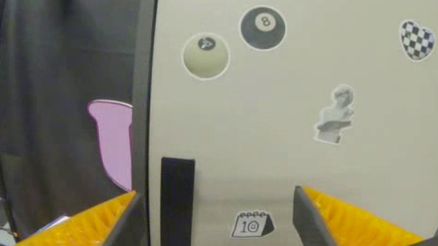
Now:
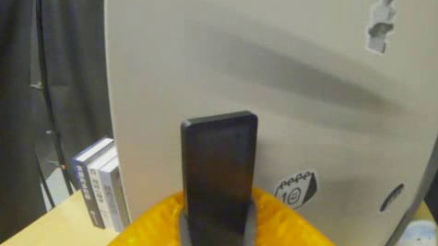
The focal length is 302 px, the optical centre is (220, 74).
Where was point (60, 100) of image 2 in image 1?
[12, 170]
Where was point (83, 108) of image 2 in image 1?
[37, 181]
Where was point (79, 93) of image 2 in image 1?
[31, 160]
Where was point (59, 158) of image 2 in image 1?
[11, 226]
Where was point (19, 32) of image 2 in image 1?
out of view
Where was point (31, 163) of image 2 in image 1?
out of view
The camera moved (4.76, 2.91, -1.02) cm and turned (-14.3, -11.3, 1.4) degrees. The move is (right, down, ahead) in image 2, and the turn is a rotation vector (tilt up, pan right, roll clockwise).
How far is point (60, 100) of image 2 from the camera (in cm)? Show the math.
Match in image 1: (12, 170)
Lens distortion: too large to triangulate
Depth ~ 80.4 cm
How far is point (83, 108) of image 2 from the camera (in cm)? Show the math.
Match in image 1: (37, 181)
Lens distortion: too large to triangulate
Depth ~ 79.2 cm
